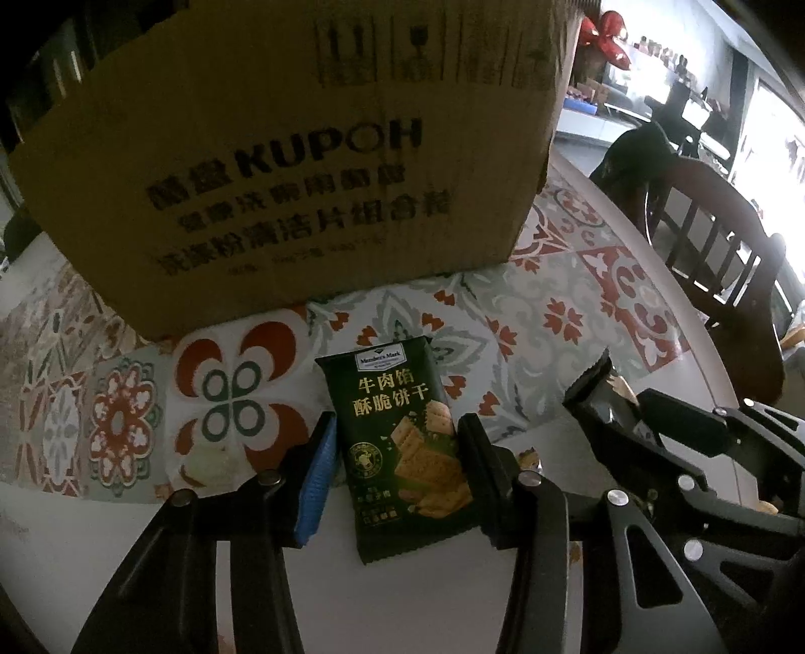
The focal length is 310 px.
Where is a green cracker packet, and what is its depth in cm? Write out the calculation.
Position in the image: (388, 393)
Edges: (343, 460), (455, 435)
Size in pixels = sqrt((455 - 343)^2 + (460 - 435)^2) = 115 px
Real size ≈ 4.3 cm
Distance = focal length * real size / size in pixels = 310 * 4.3 / 115 = 11.6 cm
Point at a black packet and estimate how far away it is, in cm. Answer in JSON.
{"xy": [599, 398], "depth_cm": 11.1}
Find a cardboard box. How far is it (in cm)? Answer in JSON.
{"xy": [302, 166], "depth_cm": 9.1}
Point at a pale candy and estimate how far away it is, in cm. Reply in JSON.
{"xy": [212, 463], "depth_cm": 12.0}
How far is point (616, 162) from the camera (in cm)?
27.8
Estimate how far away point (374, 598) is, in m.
0.094
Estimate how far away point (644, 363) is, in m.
0.144
